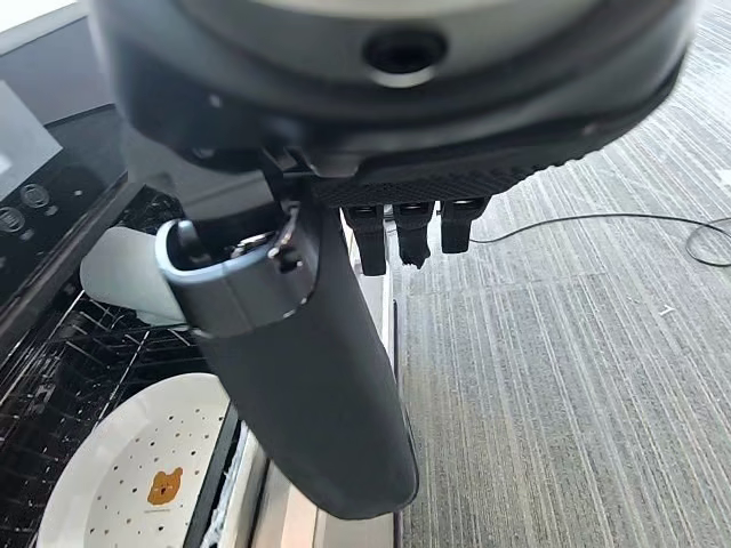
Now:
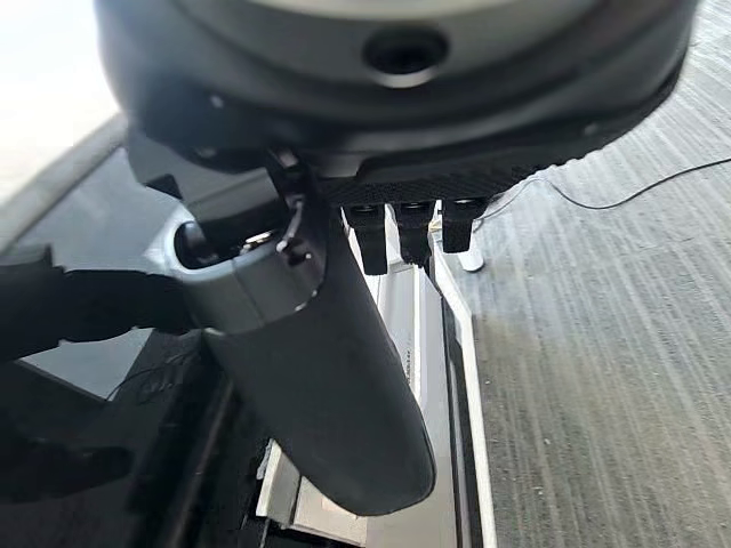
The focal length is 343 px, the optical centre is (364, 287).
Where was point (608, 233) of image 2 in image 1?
[481, 265]
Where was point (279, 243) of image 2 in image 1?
moved
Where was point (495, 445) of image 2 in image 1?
hidden
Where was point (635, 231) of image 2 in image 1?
[501, 266]
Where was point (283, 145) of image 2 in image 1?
on the gripper
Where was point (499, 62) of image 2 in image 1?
on the gripper
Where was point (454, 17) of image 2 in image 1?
on the gripper
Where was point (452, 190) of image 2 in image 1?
on the gripper
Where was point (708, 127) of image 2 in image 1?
[577, 185]
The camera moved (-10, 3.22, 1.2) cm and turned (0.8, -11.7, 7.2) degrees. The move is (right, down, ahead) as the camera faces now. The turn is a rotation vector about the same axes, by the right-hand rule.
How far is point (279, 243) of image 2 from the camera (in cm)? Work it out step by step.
Same point in image 1: it moved, so can't triangulate
Estimated depth ≈ 5.6 cm
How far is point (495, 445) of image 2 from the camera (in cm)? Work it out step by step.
Same point in image 1: hidden, so can't triangulate
Estimated depth ≈ 66.0 cm
